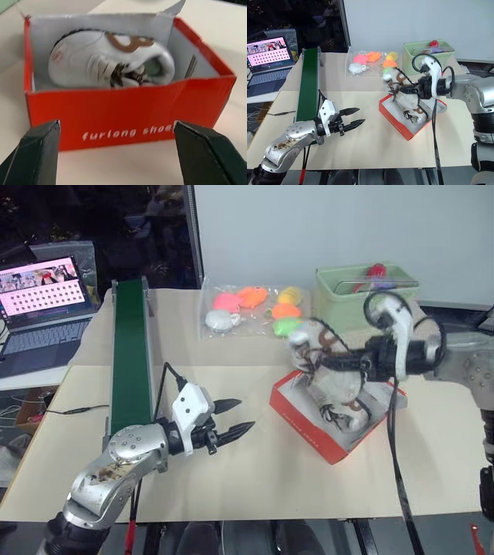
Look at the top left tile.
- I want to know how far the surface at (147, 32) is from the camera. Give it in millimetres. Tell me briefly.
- Approximately 386 millimetres.
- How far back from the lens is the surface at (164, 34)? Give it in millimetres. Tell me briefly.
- Roughly 380 millimetres.
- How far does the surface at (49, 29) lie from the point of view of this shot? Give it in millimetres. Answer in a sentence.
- Its depth is about 344 millimetres.
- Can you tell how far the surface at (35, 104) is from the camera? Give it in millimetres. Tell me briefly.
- Looks like 214 millimetres.
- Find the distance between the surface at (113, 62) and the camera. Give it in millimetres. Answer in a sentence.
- It's about 311 millimetres away.
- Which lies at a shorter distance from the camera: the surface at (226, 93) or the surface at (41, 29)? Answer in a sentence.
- The surface at (226, 93) is nearer the lens.
